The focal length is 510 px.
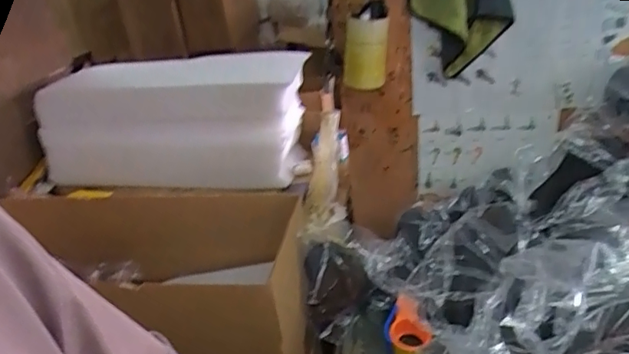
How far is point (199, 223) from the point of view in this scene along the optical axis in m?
1.327

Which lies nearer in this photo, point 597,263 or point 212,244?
point 597,263

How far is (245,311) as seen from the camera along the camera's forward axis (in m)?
0.911

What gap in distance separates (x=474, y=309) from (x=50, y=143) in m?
1.255

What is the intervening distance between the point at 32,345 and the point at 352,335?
0.913 m

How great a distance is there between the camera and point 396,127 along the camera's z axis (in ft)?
3.698

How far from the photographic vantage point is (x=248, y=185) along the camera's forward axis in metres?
1.389

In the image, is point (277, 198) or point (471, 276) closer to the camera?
point (471, 276)

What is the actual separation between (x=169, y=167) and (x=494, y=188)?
0.857 m

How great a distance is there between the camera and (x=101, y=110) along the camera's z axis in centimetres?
147.6

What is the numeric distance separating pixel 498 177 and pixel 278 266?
0.517 meters

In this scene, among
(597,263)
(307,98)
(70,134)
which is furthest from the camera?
(307,98)

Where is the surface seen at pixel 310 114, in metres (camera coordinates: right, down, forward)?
(-0.013, -0.189, 1.532)

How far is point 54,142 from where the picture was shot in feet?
4.832

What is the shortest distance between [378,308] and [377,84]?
1.568ft

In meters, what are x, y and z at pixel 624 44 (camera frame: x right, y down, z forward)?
(0.610, -0.260, 0.997)

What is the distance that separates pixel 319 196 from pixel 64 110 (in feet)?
2.561

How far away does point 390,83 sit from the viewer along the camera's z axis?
1097 mm

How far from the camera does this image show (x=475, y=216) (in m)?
1.016

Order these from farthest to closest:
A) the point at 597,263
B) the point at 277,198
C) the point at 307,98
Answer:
1. the point at 307,98
2. the point at 277,198
3. the point at 597,263

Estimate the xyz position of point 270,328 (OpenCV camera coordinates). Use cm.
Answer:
(-7.9, 27.3, 91.4)

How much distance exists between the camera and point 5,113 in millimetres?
1558

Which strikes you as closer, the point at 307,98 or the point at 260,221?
the point at 260,221
